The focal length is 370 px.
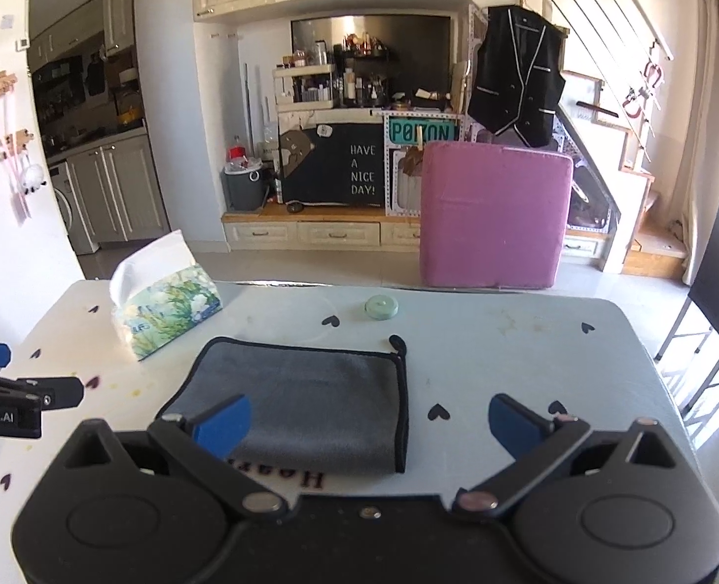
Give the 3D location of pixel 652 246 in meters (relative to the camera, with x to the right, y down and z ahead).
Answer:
(1.945, -0.325, 1.863)

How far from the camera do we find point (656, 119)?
5.648 ft

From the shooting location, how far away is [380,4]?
62.14 inches

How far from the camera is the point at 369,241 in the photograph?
212.8 centimetres

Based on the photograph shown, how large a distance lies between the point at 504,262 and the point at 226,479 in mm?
1903

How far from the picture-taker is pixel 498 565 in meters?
0.04

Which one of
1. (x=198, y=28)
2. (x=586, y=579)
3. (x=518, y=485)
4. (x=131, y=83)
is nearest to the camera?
(x=586, y=579)

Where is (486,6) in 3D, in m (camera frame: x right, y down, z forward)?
(0.583, -1.365, 1.267)

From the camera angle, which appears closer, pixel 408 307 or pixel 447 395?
pixel 447 395

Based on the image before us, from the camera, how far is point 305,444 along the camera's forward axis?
371mm

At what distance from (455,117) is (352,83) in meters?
0.57

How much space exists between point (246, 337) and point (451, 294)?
0.34 m

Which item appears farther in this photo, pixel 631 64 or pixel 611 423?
pixel 631 64

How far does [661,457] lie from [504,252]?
1.84m

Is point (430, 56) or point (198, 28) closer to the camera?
point (198, 28)

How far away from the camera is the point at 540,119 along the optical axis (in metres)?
1.51

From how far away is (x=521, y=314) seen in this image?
56.1 centimetres

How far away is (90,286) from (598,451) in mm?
922

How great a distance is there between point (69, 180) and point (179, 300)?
8.585ft

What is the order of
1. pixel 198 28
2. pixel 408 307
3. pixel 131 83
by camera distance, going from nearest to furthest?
pixel 408 307
pixel 198 28
pixel 131 83

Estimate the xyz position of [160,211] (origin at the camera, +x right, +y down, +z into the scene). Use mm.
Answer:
(-1369, -559, 2219)

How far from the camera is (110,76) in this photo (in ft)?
6.54

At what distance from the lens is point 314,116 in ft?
6.03
